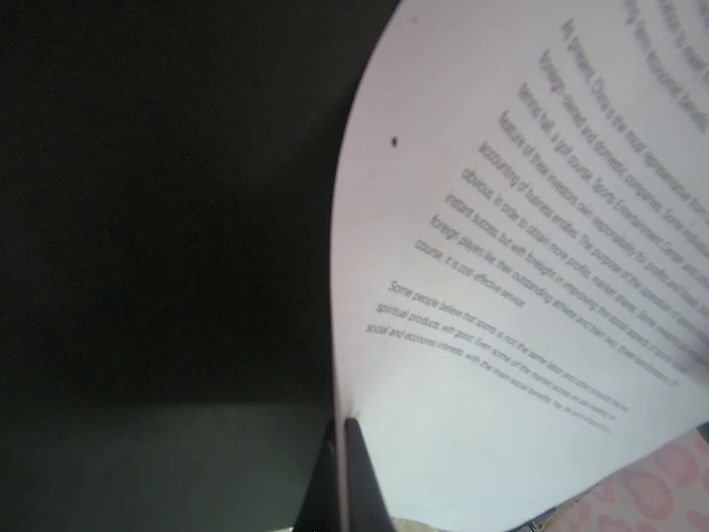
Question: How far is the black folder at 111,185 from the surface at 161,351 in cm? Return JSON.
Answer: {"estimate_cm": 3.6}

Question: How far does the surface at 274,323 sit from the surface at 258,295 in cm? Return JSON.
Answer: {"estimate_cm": 1.0}

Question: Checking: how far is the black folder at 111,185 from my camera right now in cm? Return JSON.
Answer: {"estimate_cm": 4.5}

